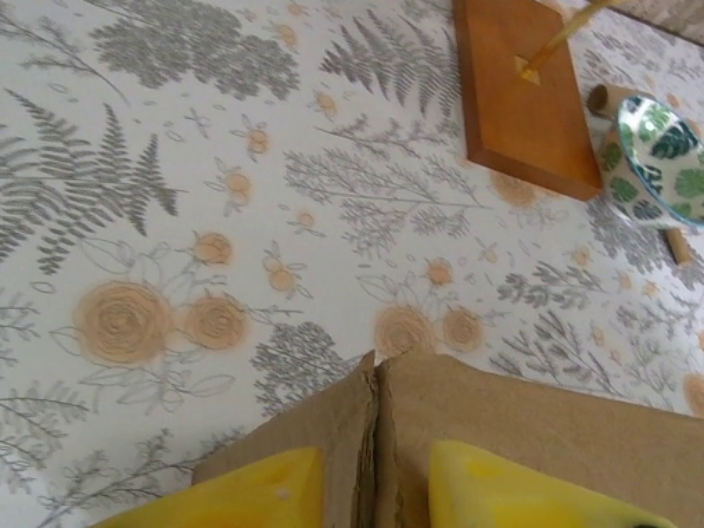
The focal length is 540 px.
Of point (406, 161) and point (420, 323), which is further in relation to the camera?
point (406, 161)

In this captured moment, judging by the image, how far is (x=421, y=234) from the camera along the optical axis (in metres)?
0.345

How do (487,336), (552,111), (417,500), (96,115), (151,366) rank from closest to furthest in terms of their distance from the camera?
1. (417,500)
2. (151,366)
3. (96,115)
4. (487,336)
5. (552,111)

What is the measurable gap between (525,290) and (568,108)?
0.187 meters

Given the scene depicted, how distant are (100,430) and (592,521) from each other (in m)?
0.210

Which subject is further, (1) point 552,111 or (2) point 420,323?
(1) point 552,111

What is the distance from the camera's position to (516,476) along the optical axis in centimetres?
7.6

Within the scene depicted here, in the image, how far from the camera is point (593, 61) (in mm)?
550

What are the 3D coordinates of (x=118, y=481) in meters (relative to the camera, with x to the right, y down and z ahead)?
(-0.094, 0.088, 0.217)

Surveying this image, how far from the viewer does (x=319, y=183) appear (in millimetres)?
326

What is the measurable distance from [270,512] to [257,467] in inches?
0.53

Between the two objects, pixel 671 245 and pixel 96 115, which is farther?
pixel 671 245

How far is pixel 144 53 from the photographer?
0.312 m

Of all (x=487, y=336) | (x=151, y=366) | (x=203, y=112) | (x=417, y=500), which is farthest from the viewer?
(x=487, y=336)

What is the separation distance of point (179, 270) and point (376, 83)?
20.6cm

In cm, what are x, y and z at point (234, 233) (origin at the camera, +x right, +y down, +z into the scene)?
(-6.1, -1.6, 28.7)

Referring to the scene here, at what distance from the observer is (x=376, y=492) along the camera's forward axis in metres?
0.096

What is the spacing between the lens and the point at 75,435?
21.7cm

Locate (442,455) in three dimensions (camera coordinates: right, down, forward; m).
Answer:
(0.014, 0.030, 0.083)

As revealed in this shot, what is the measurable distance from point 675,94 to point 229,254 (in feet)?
1.881

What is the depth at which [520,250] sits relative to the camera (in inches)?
14.91

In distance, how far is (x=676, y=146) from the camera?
461mm

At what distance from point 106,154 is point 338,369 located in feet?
0.527
